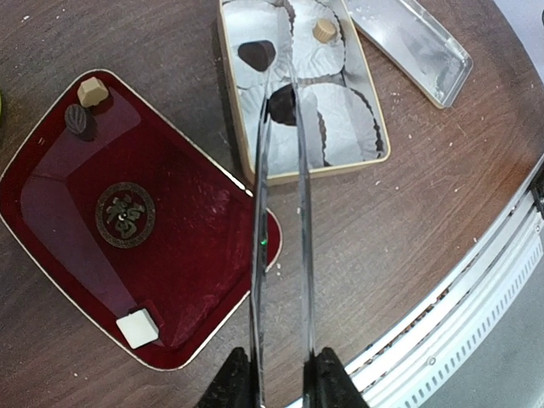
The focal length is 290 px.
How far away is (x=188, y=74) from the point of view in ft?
0.769

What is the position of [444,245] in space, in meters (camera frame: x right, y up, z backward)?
(0.185, -0.037, -0.283)

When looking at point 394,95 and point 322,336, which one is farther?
point 394,95

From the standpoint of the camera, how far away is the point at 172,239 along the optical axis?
22.4 cm

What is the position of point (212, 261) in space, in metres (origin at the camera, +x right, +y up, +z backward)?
(-0.055, -0.041, -0.230)

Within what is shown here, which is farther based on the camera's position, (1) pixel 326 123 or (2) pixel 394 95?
(2) pixel 394 95

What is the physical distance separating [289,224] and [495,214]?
282 mm

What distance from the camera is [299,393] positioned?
0.242 meters

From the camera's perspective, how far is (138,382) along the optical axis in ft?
0.695

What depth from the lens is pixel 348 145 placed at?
0.833 feet

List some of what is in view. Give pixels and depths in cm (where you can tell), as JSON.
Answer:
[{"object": "tin", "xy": [316, 172]}, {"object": "tray", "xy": [195, 255], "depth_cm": 22.7}]

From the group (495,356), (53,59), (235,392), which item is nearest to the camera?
(235,392)

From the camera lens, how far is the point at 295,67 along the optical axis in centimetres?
24.1

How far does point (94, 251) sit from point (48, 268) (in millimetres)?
47

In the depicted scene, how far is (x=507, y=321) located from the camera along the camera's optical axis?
0.994ft

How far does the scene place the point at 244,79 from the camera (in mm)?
239

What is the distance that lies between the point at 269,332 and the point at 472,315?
0.255 m

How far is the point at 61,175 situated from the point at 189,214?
0.419 feet
